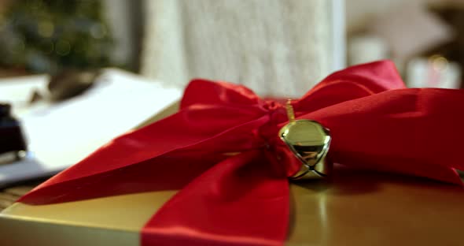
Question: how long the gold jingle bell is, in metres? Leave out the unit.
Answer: 0.036

